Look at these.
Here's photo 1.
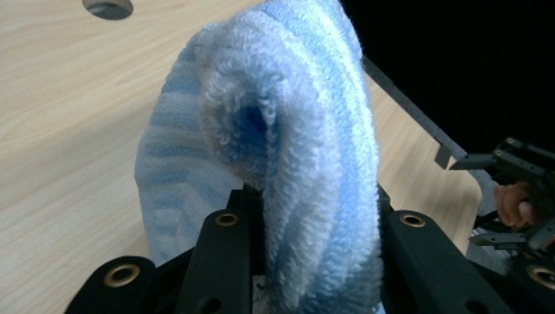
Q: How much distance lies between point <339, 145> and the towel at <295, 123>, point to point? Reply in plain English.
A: The segment joining point <339, 145> and the towel at <295, 123> has a length of 1.2cm.
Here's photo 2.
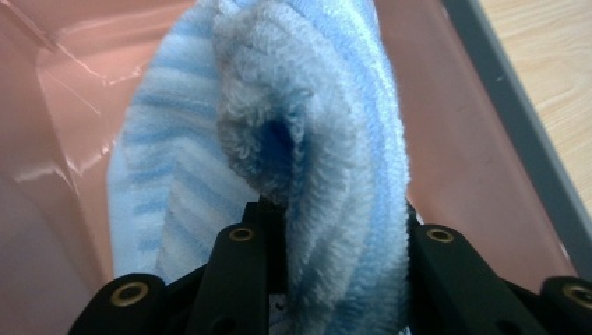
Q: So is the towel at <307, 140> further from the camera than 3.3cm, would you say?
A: Yes.
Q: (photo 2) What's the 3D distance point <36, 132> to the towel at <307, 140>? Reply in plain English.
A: The distance from point <36, 132> to the towel at <307, 140> is 15.5cm.
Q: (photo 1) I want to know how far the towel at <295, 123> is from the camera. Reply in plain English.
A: The towel at <295, 123> appears at a camera distance of 6.7cm.
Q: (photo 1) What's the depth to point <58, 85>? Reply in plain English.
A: Point <58, 85> has a depth from the camera of 26.5cm.
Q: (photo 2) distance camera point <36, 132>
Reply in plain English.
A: Measured from the camera, point <36, 132> is 15.0cm away.
